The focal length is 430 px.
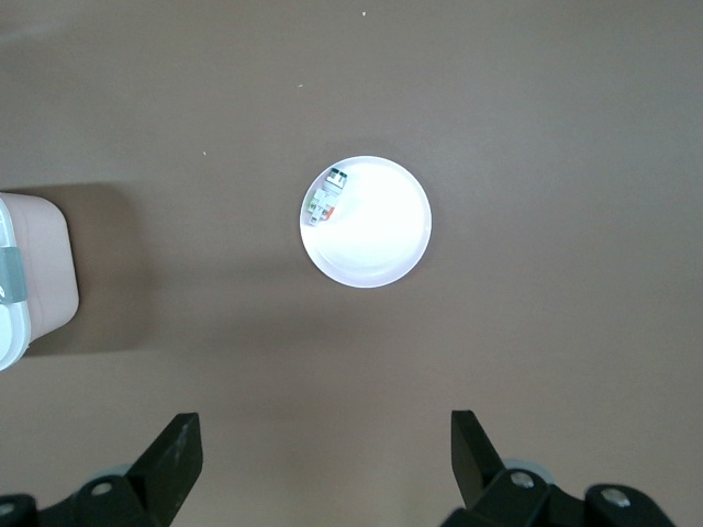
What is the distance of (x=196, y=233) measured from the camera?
62.9cm

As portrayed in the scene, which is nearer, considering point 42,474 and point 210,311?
point 210,311

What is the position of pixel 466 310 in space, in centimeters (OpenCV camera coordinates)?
(16.5, 6.6, 62.7)

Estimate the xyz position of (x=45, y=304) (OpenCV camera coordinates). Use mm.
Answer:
(-408, 52, 556)

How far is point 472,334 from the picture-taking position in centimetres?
63.1

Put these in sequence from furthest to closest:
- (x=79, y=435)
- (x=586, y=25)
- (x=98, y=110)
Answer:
(x=79, y=435) > (x=98, y=110) > (x=586, y=25)

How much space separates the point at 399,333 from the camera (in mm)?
635

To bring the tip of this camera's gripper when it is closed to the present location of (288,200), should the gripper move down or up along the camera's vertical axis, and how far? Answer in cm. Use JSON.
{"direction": "up", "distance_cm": 15.4}

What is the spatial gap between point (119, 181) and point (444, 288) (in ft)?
1.654

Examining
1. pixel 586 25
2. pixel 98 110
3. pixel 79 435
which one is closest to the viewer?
pixel 586 25

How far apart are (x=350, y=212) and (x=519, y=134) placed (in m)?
0.259

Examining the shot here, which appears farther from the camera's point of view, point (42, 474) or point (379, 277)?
point (42, 474)

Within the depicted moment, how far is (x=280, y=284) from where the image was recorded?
0.633 m

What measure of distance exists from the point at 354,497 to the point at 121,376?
1.365 ft

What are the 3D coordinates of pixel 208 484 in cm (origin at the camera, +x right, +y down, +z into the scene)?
(-23.6, 35.5, 68.2)

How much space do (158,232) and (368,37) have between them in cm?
41.1

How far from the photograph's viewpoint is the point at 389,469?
0.665 m

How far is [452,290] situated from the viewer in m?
0.623

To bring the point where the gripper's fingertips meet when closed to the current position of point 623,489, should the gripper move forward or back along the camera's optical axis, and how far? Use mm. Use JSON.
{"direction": "back", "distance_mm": 67}

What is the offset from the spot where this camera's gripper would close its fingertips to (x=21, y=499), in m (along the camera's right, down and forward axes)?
(-0.068, -0.004, -0.063)

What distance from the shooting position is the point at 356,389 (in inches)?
25.58

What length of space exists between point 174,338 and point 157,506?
22.84 inches

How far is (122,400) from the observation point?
2.195ft

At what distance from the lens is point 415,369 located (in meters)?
0.642

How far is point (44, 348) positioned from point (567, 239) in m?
0.813

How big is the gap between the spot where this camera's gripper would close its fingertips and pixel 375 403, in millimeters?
513

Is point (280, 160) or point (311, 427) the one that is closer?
point (280, 160)
